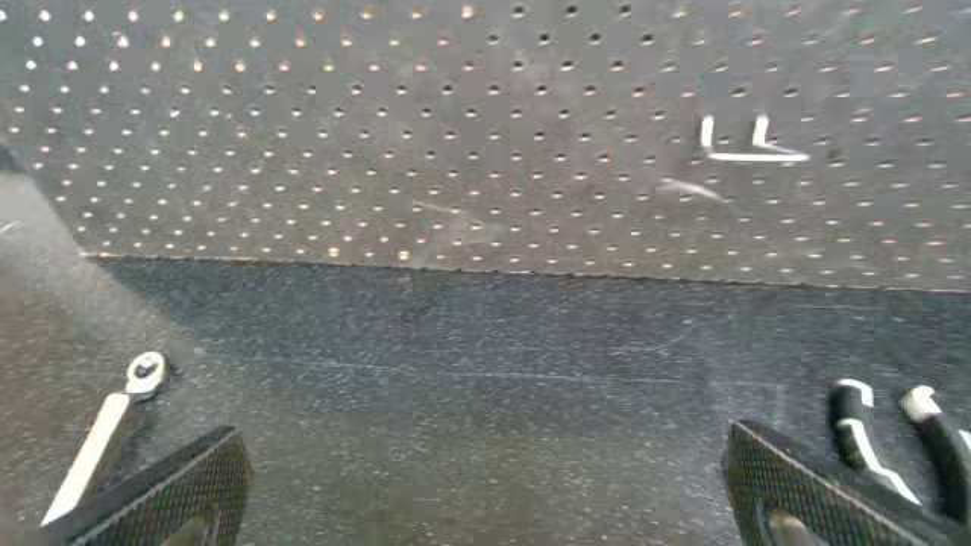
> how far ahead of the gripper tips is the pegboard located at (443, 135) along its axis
0.227 meters.
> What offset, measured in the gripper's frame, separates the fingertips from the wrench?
Left by 0.215 meters; down by 0.134 meters; forward by 0.109 meters.
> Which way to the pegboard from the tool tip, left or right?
Left.
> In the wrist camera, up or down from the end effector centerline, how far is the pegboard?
Up by 0.017 meters.
